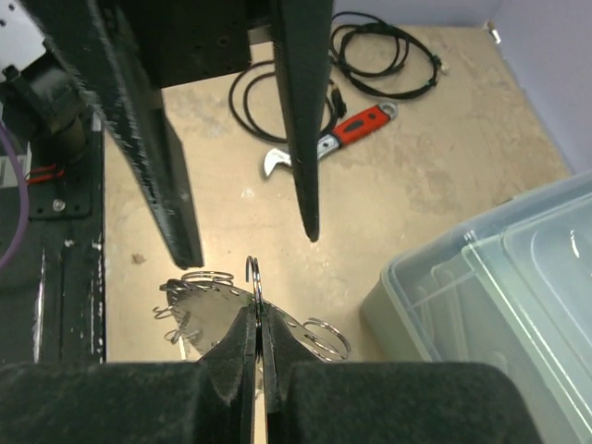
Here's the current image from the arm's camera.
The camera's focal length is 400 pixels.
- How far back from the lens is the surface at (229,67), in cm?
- That's 16.3 cm.
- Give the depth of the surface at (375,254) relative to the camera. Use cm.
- It's 52.8 cm away.
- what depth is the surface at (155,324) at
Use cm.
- Close to 42.8 cm.
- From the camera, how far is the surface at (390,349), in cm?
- Maybe 43.9 cm.
